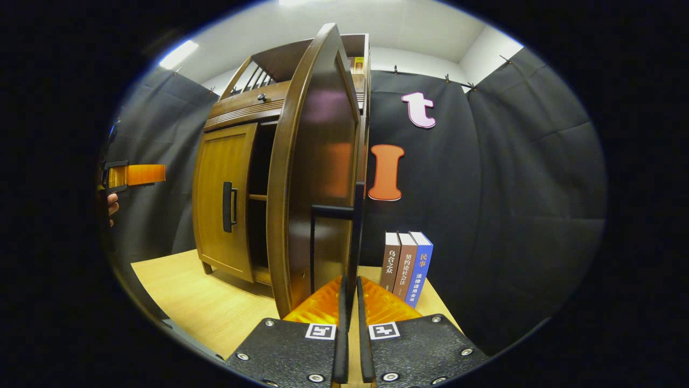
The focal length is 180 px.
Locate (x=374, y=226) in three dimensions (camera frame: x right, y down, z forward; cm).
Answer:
(14.2, 15.6, 82.7)

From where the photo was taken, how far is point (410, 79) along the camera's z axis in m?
0.78

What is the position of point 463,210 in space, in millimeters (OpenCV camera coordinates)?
(609, 76, 744)

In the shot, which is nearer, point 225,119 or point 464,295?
point 225,119

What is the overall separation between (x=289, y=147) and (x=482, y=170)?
1.00 meters

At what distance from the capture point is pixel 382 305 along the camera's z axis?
88mm

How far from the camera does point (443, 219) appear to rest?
0.77m

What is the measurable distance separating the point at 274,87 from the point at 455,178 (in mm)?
908

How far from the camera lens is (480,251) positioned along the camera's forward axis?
2.270ft

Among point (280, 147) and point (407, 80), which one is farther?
point (407, 80)

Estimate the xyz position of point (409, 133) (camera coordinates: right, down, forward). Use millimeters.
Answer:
(333, -382, 795)

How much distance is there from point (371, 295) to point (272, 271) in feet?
0.24

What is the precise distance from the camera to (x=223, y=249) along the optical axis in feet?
1.40

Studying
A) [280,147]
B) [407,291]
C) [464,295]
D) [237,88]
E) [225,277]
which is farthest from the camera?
[237,88]

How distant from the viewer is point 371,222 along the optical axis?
2.721ft

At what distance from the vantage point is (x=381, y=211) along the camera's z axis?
2.696ft

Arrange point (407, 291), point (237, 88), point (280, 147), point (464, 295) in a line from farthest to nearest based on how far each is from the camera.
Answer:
point (237, 88)
point (464, 295)
point (407, 291)
point (280, 147)

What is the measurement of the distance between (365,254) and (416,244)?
1.673ft

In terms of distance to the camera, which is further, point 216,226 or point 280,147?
point 216,226

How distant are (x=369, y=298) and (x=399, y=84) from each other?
114.6cm

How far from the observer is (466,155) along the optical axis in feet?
2.43

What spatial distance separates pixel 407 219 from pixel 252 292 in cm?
76.8

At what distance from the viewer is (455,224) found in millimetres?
752
